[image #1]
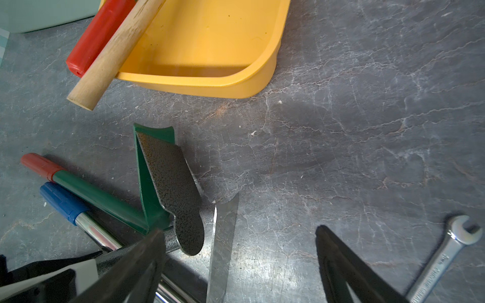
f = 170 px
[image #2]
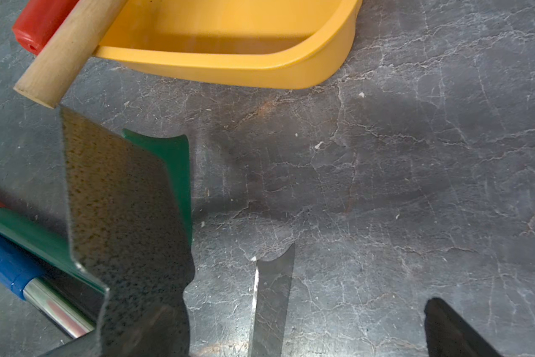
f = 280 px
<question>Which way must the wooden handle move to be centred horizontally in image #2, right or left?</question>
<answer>right</answer>
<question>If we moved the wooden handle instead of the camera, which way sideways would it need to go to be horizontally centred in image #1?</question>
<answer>right</answer>
